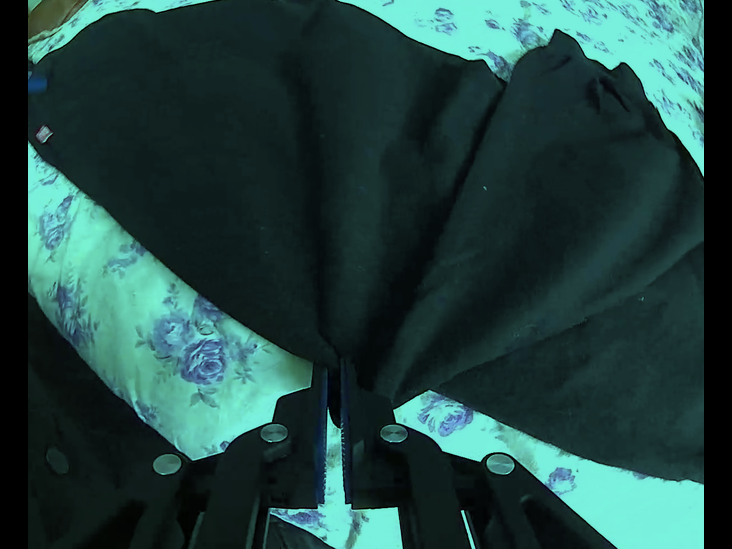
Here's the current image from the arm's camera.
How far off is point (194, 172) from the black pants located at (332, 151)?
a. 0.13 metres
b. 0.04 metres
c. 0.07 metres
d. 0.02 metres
c
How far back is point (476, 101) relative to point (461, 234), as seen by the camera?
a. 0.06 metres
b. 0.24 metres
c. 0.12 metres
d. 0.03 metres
d
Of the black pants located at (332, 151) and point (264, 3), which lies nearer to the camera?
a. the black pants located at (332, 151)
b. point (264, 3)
a
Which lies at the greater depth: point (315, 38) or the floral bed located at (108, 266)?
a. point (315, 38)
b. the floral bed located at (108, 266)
a
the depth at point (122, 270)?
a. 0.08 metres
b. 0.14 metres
b
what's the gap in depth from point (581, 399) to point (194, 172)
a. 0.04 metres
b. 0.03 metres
a
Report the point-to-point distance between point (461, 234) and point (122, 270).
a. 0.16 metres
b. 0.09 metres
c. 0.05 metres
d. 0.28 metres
a
